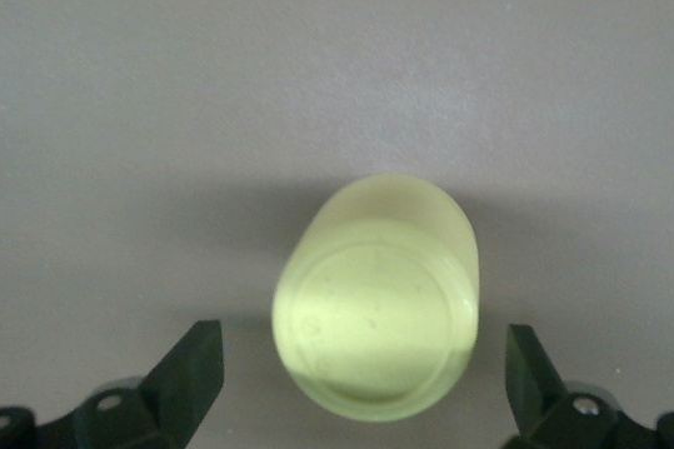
Input: Q: how far are the fingertips from the yellow cup at <377, 302>?
Output: Approx. 4.1 centimetres
